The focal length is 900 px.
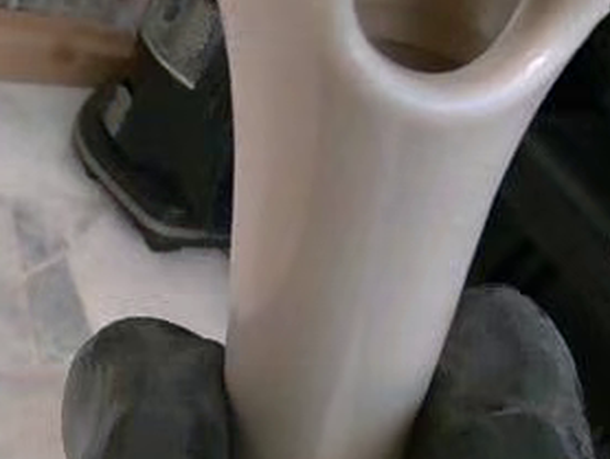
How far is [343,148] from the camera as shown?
66 millimetres

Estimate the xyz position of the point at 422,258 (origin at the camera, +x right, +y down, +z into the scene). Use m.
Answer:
(0.009, 0.002, 0.073)

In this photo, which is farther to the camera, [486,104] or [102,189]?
[102,189]

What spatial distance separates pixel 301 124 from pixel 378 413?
3.0 centimetres

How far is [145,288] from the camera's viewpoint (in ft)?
4.181

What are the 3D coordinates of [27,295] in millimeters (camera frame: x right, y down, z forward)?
(-362, 86, 1153)

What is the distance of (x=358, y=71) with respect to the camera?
6.3cm

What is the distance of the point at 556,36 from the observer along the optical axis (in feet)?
0.228

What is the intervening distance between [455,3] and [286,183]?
0.018 metres

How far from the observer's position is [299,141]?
0.221ft

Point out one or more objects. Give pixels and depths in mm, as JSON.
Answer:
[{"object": "broom handle", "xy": [352, 176], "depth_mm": 67}]

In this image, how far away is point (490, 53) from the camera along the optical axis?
0.222 feet

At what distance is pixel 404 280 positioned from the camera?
0.241 feet

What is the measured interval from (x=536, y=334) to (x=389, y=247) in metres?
0.049

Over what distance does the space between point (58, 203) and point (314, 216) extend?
50.93 inches

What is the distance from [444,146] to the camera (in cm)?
6.7
